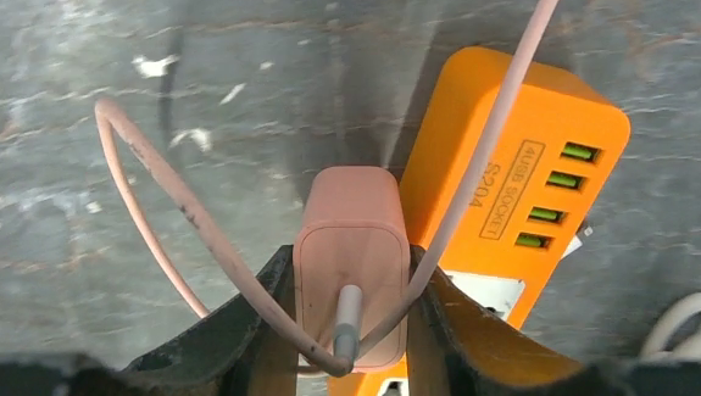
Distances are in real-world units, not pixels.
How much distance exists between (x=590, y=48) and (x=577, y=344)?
14.2 centimetres

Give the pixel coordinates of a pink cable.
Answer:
(187, 199)

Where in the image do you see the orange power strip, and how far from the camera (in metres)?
(499,179), 0.141 metres

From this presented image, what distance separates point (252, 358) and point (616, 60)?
0.152m

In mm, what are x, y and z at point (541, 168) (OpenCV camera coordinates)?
(52, -8, 142)

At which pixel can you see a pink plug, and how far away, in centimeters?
[352,228], 12.0 centimeters

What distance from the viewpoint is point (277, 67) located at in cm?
15.4

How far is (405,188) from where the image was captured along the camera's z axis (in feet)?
0.561

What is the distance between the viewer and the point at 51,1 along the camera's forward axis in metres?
0.136

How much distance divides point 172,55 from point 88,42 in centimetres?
2.2

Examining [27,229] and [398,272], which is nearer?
[398,272]

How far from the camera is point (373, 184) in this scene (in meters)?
0.145

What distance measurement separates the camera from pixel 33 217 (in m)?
0.167

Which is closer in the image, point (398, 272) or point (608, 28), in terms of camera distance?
point (398, 272)

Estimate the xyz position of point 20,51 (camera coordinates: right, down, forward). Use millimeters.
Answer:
(-88, -39, 141)

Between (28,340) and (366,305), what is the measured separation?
14.1cm

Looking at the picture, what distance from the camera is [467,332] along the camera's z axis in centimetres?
8.8

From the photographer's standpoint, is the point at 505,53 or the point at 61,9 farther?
the point at 505,53

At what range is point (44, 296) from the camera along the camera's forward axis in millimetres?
183

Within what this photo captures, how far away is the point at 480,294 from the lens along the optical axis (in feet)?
0.533
